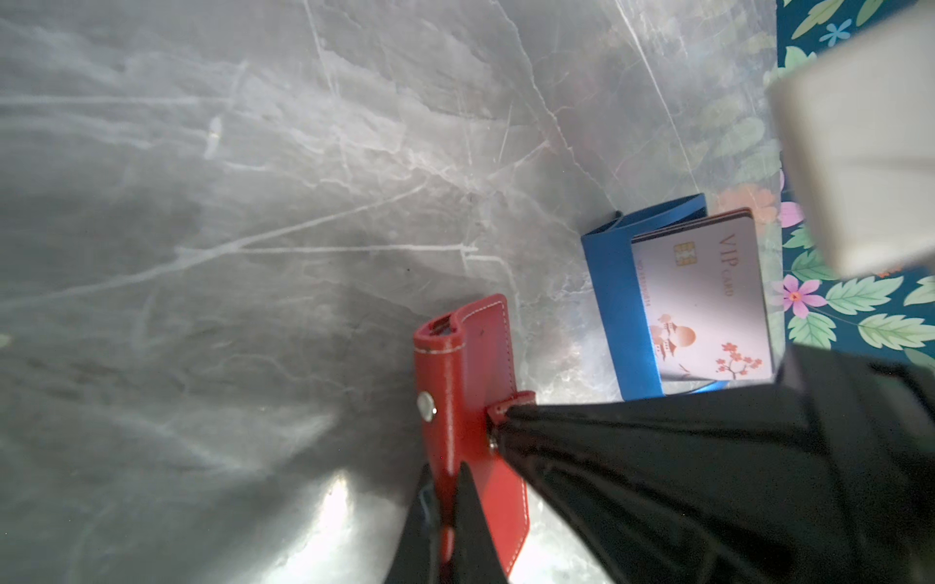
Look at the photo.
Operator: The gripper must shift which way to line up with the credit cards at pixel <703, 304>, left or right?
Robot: right
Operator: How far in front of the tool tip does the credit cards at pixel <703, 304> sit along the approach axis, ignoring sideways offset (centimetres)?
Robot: 9.0
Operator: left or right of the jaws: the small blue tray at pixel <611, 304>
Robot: right
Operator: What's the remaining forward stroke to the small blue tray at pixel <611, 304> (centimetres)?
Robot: 10.2
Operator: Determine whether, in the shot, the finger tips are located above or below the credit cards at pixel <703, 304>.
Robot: below
